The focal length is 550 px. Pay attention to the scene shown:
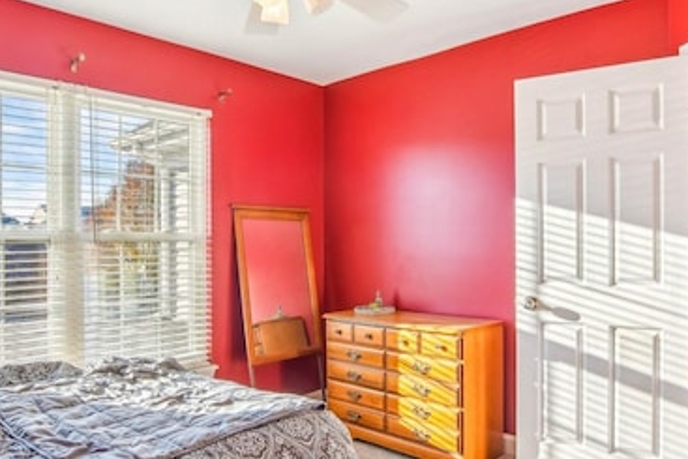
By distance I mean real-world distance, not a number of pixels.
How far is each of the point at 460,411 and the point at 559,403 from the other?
51 centimetres

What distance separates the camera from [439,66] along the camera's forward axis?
3.63 m

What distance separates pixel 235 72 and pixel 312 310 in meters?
1.75

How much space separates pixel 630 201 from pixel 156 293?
8.64ft

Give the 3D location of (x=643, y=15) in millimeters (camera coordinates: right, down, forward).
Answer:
(1505, -1068, 2813)

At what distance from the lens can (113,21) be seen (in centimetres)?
307

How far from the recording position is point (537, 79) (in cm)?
291

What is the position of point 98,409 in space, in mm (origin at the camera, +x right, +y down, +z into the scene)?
(-866, 636, 1916)

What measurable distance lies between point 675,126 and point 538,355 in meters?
1.28

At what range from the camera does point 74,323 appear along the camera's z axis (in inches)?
115

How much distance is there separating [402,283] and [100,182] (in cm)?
201

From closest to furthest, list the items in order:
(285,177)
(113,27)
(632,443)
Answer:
(632,443), (113,27), (285,177)

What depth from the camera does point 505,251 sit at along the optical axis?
3.28 metres

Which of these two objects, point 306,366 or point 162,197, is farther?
point 306,366

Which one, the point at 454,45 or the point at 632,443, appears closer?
the point at 632,443

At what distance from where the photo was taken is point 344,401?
11.4ft

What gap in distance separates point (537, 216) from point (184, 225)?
2092mm

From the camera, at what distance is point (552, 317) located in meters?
2.85

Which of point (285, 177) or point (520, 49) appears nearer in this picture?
point (520, 49)

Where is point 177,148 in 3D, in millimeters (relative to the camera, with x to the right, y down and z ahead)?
(-1037, -496, 3434)

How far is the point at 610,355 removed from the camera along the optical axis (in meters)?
2.68

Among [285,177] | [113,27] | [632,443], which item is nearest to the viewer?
[632,443]

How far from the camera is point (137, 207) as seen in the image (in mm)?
3232
